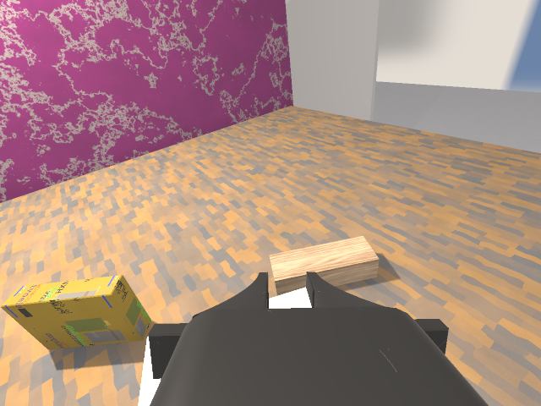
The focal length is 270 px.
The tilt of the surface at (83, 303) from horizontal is 90°.
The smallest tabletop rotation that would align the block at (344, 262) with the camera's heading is 86°.
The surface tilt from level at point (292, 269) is 0°.
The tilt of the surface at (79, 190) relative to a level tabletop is 0°.
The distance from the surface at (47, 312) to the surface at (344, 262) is 27.9 cm.
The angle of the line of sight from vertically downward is 57°.
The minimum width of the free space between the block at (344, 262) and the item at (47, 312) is 13.5 cm.
